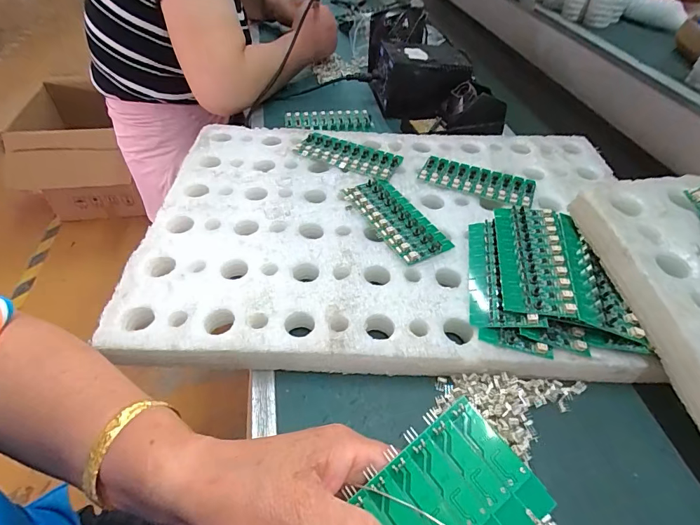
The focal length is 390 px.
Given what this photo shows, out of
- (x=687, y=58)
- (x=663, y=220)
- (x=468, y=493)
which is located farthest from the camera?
(x=687, y=58)

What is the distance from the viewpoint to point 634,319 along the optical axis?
13.17 inches

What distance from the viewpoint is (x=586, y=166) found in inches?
20.77

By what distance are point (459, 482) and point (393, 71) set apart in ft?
2.035

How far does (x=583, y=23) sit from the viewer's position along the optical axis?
1.108 m

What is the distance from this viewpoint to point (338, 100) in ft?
2.357

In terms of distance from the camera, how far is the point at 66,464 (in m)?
0.211

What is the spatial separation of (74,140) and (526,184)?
1.439 m

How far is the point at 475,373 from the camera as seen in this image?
340mm

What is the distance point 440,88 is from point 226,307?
0.512 metres

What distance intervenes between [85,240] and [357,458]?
1.673 m

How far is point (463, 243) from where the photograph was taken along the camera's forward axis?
0.421 meters

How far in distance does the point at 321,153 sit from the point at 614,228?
34.4 cm

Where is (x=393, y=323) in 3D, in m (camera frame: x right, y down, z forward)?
(0.038, 0.055, 0.350)

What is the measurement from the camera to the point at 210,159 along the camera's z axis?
50.8 cm

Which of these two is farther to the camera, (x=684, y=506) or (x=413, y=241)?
(x=413, y=241)

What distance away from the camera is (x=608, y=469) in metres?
0.304

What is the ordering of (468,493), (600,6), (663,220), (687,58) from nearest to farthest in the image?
(468,493)
(663,220)
(687,58)
(600,6)

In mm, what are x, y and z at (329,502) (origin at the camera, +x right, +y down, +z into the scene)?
(-9, 107, 175)

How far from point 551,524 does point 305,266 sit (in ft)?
0.924

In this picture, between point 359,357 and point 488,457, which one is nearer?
point 488,457

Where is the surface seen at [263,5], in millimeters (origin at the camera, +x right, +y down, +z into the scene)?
(-211, -626, 956)

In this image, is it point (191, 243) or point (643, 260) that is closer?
point (643, 260)
